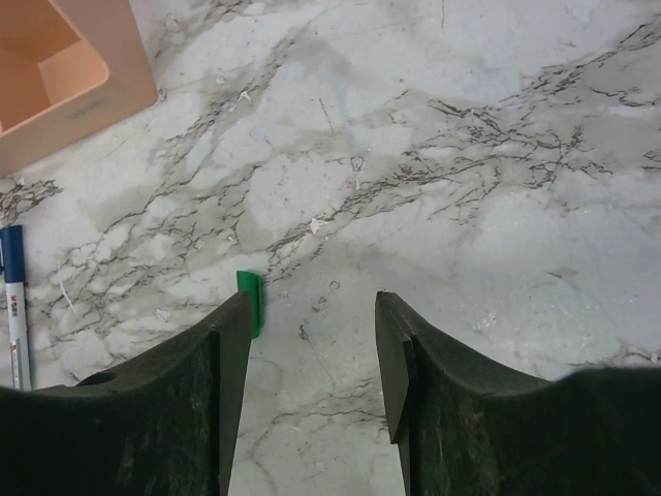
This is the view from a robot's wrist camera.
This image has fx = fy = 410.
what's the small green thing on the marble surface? looks like a pen cap
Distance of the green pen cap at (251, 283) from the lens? In this image, the depth of the green pen cap at (251, 283) is roughly 0.244 metres.
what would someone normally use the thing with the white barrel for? It's normally used for writing or drawing.
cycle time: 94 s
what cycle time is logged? 94 s
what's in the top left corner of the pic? It's part of an open peach-coloured plastic container.
